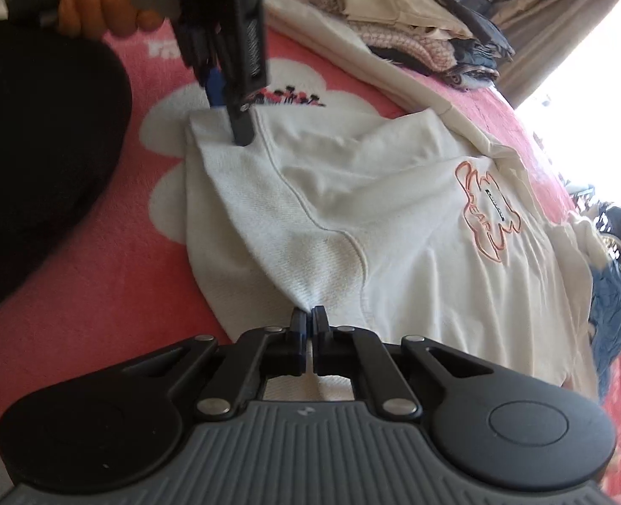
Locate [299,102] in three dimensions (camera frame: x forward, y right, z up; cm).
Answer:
(30.3, -1.1, 15.5)

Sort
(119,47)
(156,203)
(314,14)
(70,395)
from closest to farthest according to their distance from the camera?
(70,395)
(156,203)
(119,47)
(314,14)

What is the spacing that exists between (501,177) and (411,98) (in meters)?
0.21

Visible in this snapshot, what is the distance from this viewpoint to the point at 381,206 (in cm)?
23.8

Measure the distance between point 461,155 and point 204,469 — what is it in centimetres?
42.8

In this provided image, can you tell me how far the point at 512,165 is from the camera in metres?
0.44

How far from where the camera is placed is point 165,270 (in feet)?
0.60

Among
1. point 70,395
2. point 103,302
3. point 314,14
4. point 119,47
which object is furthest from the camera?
point 314,14

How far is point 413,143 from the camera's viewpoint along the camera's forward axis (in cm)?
31.5

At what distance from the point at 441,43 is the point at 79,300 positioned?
64.4 centimetres

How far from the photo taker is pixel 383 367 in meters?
0.07

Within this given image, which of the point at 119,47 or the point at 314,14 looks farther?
the point at 314,14

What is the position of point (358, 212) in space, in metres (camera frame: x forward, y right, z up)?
(0.222, 0.034, 0.028)

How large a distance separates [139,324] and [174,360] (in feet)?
0.35

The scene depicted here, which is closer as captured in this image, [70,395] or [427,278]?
[70,395]

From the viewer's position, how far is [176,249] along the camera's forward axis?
191mm

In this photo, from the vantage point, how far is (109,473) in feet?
0.12

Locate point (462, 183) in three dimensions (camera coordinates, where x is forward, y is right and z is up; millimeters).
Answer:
(347, 185, 83)

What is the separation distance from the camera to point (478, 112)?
539 mm

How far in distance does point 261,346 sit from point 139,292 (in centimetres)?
12.5

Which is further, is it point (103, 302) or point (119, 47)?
point (119, 47)

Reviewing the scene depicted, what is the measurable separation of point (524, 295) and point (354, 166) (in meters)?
0.26

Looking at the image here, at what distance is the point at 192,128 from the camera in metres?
0.23
